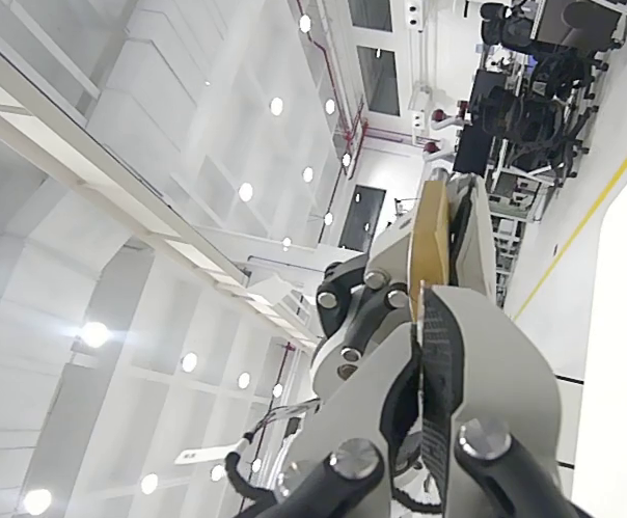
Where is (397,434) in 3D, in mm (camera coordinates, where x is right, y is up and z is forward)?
(18, -36, 99)

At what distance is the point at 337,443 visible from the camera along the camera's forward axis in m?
0.091

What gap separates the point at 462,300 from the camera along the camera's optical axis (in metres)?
0.114

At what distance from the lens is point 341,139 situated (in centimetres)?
676.4

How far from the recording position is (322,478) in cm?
7.9

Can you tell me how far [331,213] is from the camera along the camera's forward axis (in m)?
6.574

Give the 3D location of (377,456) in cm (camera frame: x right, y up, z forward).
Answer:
(1.1, -3.3, 8.1)

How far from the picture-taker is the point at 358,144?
6.696m

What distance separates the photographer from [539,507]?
0.067m

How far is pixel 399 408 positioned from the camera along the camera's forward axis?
0.101 m

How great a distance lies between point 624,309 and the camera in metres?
0.436
